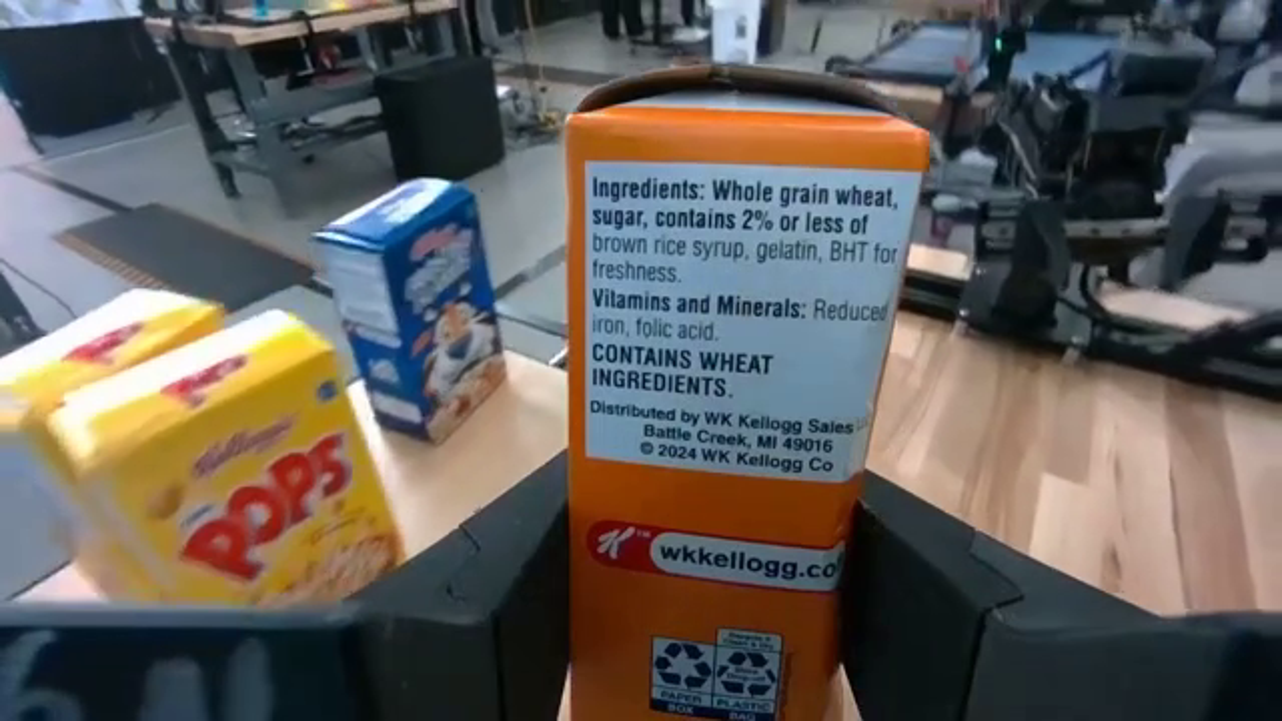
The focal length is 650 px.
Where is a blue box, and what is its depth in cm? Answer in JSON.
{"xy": [411, 301], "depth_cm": 31.2}
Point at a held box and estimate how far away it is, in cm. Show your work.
Position in the image: (734, 343)
Opposite edges: (569, 393), (878, 393)
Size in pixels = 878 - 569 = 309 px
Actual size ≈ 3.7 cm
Depth = focal length * actual size / size in pixels = 650 * 3.7 / 309 = 7.8 cm
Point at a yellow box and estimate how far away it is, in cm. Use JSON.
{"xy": [221, 471], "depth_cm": 20.4}
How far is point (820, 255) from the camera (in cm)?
7.1
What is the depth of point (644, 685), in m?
0.091
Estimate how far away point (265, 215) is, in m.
3.321
